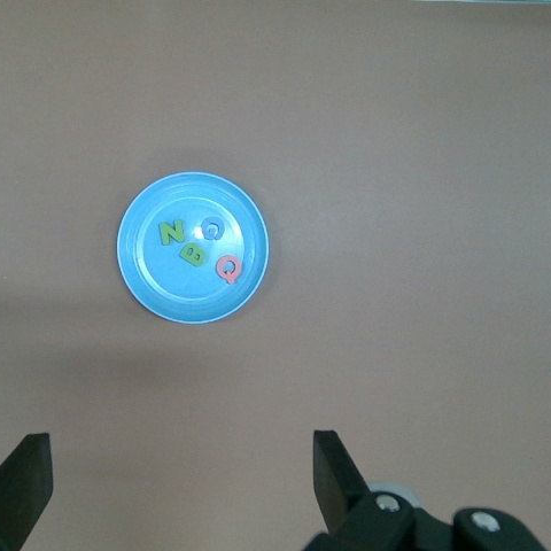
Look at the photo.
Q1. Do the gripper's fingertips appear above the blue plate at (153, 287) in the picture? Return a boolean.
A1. False.

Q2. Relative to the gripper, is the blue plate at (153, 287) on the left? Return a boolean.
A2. True

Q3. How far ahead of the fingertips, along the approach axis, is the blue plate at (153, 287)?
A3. 43.8 cm in the pointing direction.

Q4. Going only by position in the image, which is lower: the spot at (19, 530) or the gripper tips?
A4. The spot at (19, 530) is lower in the image.

